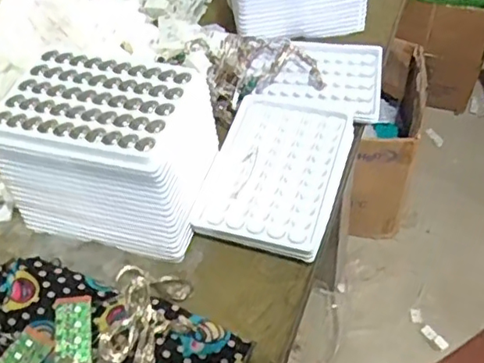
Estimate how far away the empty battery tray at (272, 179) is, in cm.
45.3
